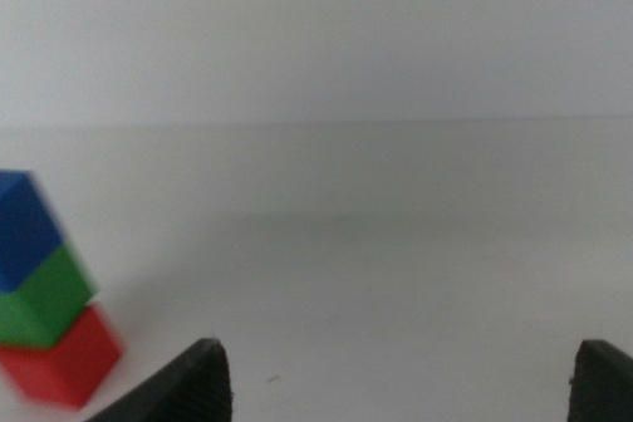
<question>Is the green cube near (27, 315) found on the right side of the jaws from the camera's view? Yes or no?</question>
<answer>No</answer>
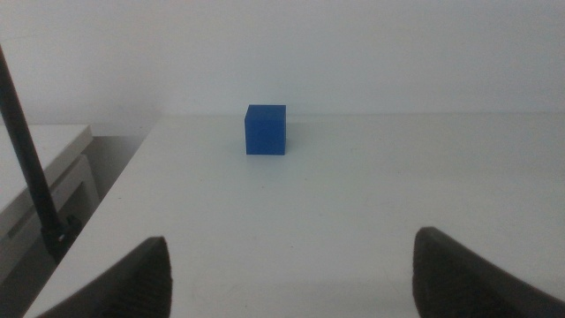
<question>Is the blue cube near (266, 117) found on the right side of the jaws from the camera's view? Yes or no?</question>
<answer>No</answer>
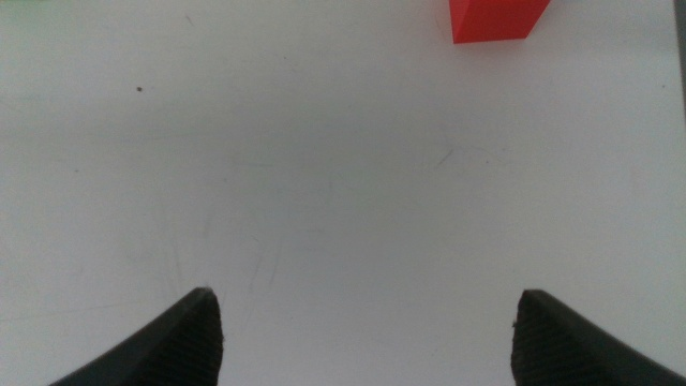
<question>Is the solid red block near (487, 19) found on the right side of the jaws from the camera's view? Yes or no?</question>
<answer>Yes</answer>
